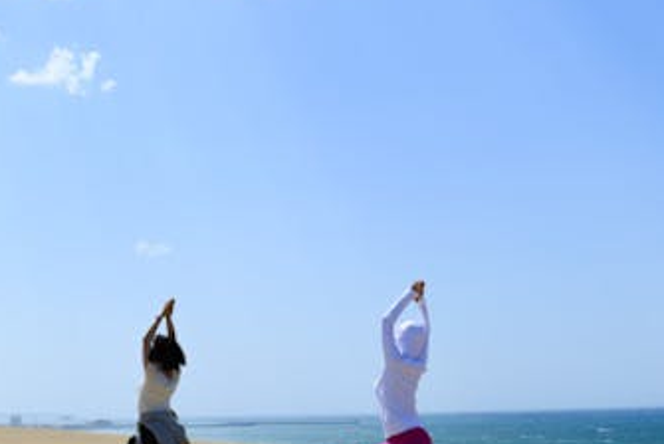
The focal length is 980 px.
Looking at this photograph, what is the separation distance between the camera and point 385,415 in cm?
875

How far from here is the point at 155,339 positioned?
35.5 feet

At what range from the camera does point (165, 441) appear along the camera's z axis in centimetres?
1055

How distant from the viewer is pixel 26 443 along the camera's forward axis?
24.1 meters

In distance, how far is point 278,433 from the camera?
3111 inches

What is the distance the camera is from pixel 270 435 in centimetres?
7323

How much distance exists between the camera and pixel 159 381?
35.1ft

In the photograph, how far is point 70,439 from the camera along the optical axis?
27.4 m

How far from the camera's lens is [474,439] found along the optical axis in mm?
63166
